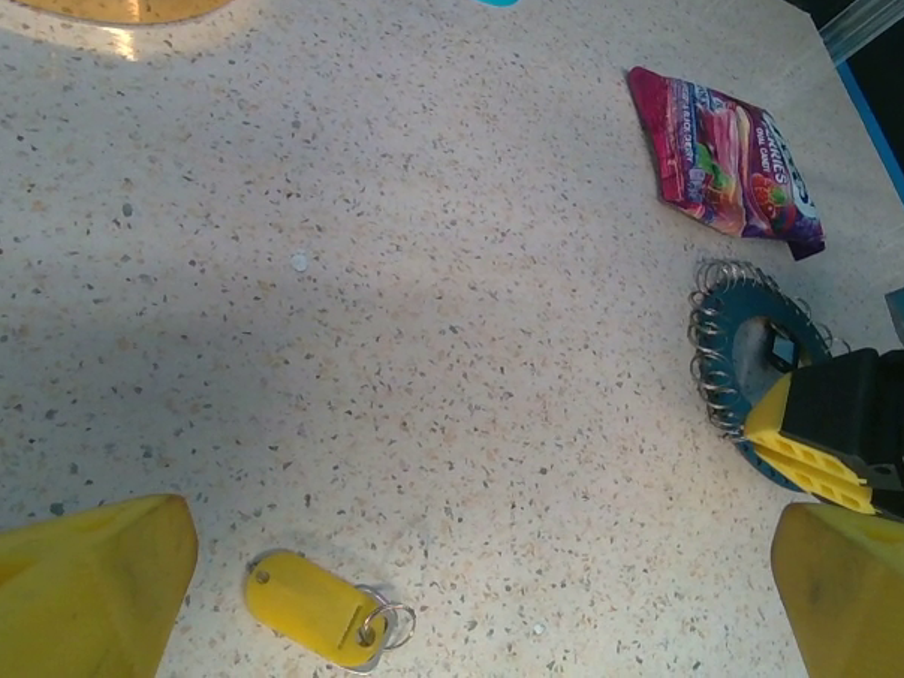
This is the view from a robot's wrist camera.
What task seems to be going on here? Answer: Robotic handling of small tabletop items
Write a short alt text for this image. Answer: Yellow grippers over a speckled tabletop with a few small items on it.
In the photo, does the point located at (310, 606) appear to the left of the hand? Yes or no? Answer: yes
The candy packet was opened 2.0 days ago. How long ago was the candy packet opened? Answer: The candy packet was opened 2.0 days ago.
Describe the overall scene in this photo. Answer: A pale speckled surface holds a yellow tag with a metal ring, a shiny candy packet and a dark blue ring with wire coils around its edge. Yellow gripper fingers come in from the lower left and lower right corners. Another black and yellow object, which looks like a second gripper, reaches in from the right.
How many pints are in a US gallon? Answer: 8 pints
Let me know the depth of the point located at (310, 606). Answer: roughly 18.7 cm
